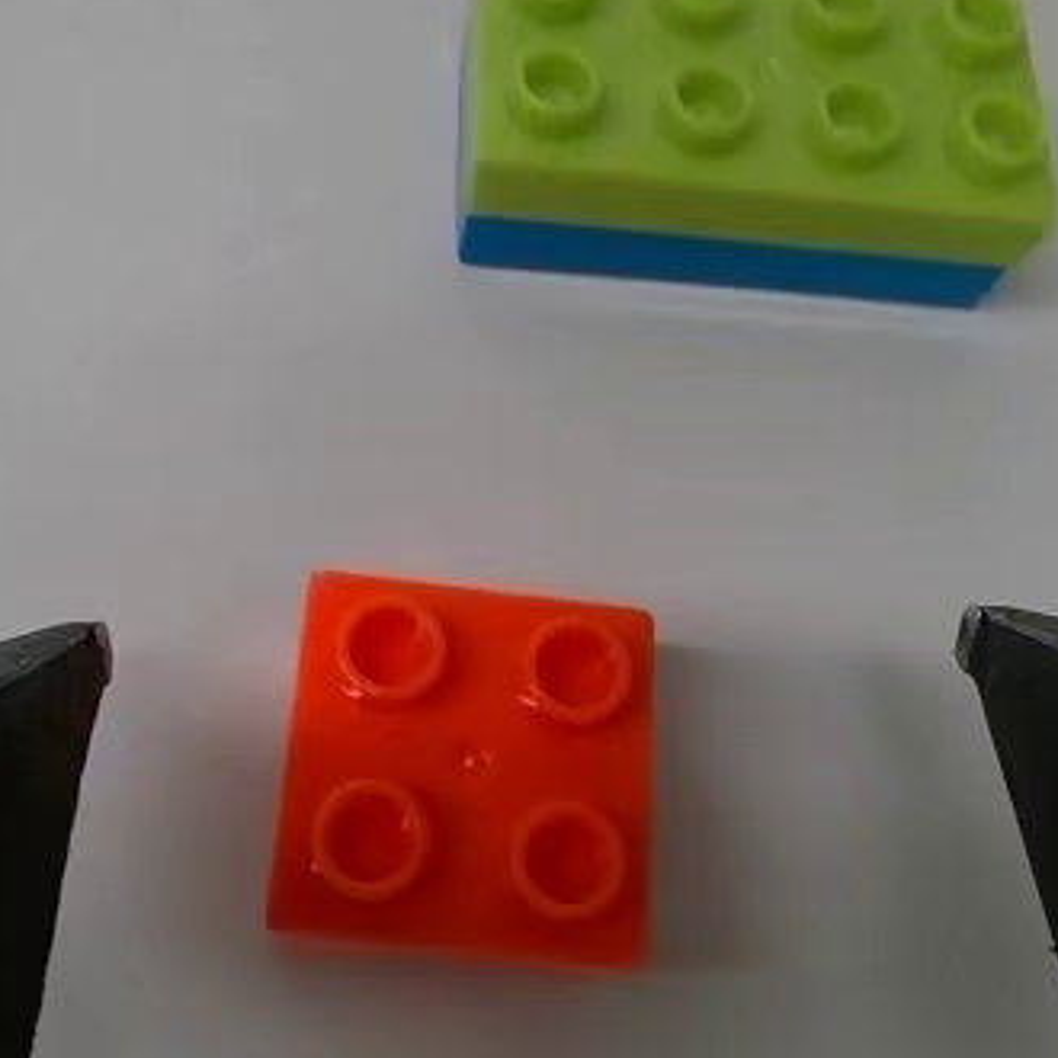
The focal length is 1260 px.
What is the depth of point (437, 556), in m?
0.124
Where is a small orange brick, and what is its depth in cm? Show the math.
Position in the image: (466, 774)
Endpoints: (454, 956), (495, 589)
Size in the image = sqrt((495 - 454)^2 + (956 - 589)^2) = 369 px
Physical size ≈ 2.9 cm
Distance = focal length * physical size / size in the image = 1260 * 2.9 / 369 = 9.9 cm
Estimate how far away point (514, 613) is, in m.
0.102
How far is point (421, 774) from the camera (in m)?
0.097
